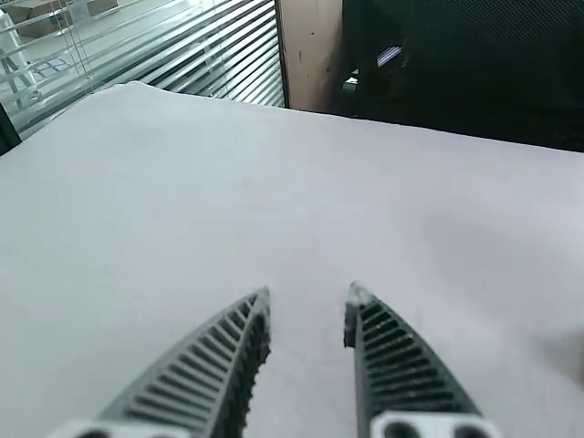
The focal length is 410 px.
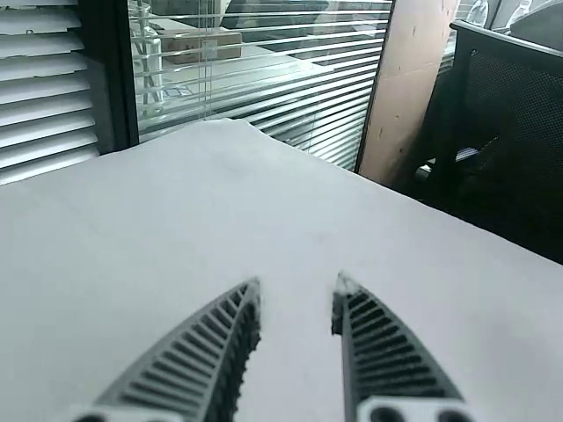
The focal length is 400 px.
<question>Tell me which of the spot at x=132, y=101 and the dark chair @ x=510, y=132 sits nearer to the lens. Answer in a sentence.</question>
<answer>Looking at the spot at x=132, y=101 and the dark chair @ x=510, y=132, what sits nearer the lens is the spot at x=132, y=101.</answer>
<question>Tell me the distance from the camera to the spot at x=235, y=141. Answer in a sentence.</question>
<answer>From the look of it, the spot at x=235, y=141 is 495 mm from the camera.</answer>
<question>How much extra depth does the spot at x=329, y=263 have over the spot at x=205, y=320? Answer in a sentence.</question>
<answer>Compared with the spot at x=205, y=320, the spot at x=329, y=263 is farther from the lens by 238 mm.</answer>
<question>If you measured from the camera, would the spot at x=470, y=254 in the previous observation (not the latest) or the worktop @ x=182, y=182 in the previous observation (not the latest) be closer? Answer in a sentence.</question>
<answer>Between the spot at x=470, y=254 in the previous observation (not the latest) and the worktop @ x=182, y=182 in the previous observation (not the latest), the one that comes first in depth is the spot at x=470, y=254 in the previous observation (not the latest).</answer>
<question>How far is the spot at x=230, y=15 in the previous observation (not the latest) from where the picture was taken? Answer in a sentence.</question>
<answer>The spot at x=230, y=15 in the previous observation (not the latest) is at a depth of 672 mm.</answer>
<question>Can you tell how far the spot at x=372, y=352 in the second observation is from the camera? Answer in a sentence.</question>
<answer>The spot at x=372, y=352 in the second observation lies at roughly 99 mm from the camera.</answer>
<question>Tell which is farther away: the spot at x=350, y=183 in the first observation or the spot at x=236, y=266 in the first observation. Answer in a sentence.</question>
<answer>As for the spot at x=350, y=183 in the first observation and the spot at x=236, y=266 in the first observation, the farther away is the spot at x=350, y=183 in the first observation.</answer>
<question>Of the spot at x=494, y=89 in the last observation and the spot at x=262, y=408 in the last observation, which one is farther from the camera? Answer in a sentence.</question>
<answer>When the spot at x=262, y=408 in the last observation and the spot at x=494, y=89 in the last observation are compared by camera distance, the farther is the spot at x=494, y=89 in the last observation.</answer>
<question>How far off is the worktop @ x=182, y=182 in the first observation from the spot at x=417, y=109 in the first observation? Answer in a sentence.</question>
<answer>The actual distance between the spot at x=417, y=109 in the first observation and the worktop @ x=182, y=182 in the first observation is close to 431 mm.</answer>
